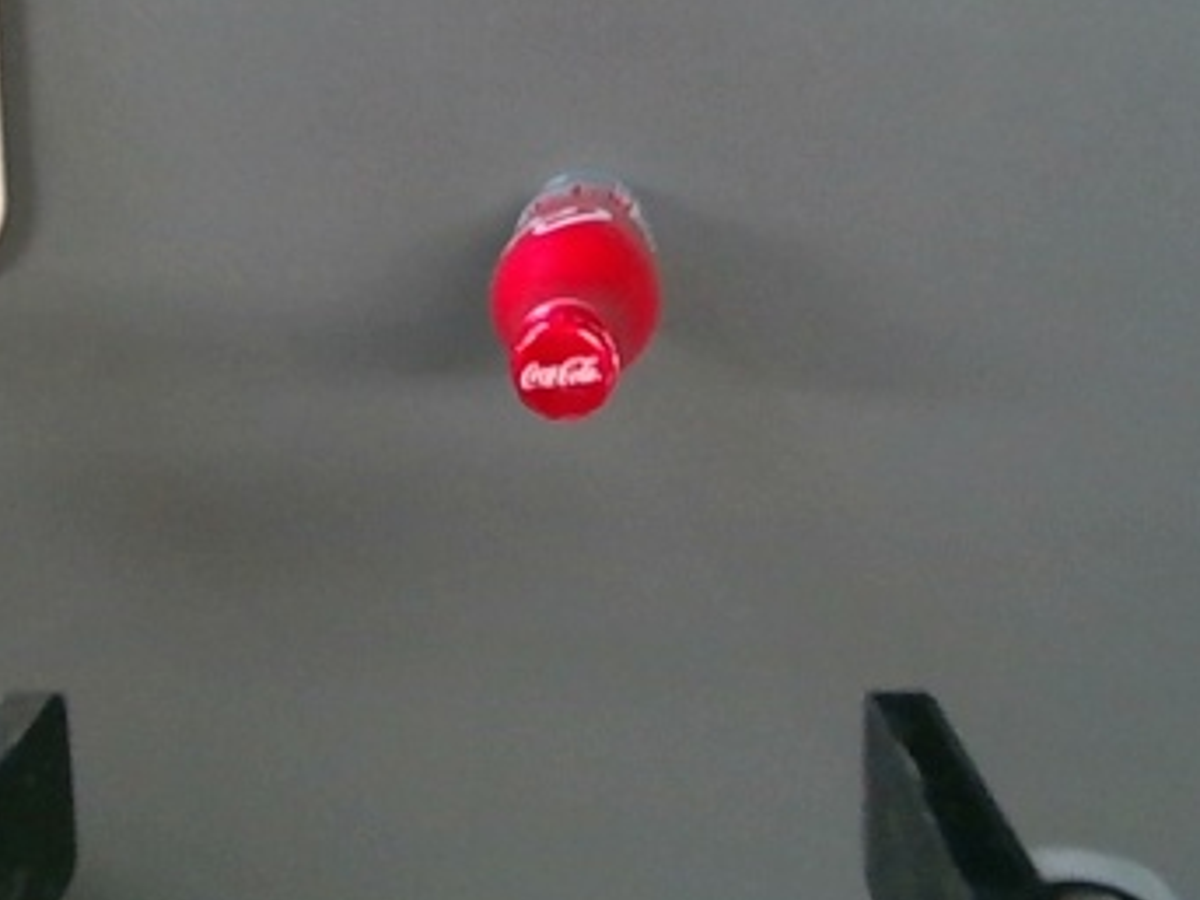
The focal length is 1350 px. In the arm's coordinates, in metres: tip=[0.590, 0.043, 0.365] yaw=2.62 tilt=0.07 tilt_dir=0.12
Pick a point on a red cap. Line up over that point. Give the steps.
Red cap: at (565, 355)
Going straight down, the gripper lands at: (542, 343)
Offset right in the picture ≈ 0.005 m
Offset up in the picture ≈ -0.003 m
Picture right, in the arm's axes = (cos(yaw), sin(yaw)) = (cos(2.62), sin(2.62)) = (-0.867, 0.498)
Picture up, in the arm's axes = (-sin(yaw), cos(yaw)) = (-0.498, -0.867)
Move = offset right · picture right + offset up · picture up = 0.005 · (-0.867, 0.498) + (-0.003) · (-0.498, -0.867) = (-0.003, 0.005) m
Target = tip + move = (0.590, 0.043) + (-0.003, 0.005) = (0.587, 0.048) m
Distance to move = √((-0.003)² + 0.005²) = 0.006 m
Lined up already (within 0.02 m)? 0.006 < 0.02, so yes
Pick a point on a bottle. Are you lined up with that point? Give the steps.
Bottle: at (572, 285)
Going straight down, the gripper lands at: (542, 343)
Offset right in the picture ≈ 0.006 m
Offset up in the picture ≈ 0.009 m
Picture right, in the arm's axes = (cos(yaw), sin(yaw)) = (cos(2.62), sin(2.62)) = (-0.867, 0.498)
Picture up, in the arm's axes = (-sin(yaw), cos(yaw)) = (-0.498, -0.867)
Move = offset right · picture right + offset up · picture up = 0.006 · (-0.867, 0.498) + 0.009 · (-0.498, -0.867) = (-0.010, -0.005) m
Target = tip + move = (0.590, 0.043) + (-0.010, -0.005) = (0.580, 0.038) m
Distance to move = √((-0.010)² + (-0.005)²) = 0.011 m
Lined up (within 0.02 m)? 0.011 < 0.02, so yes
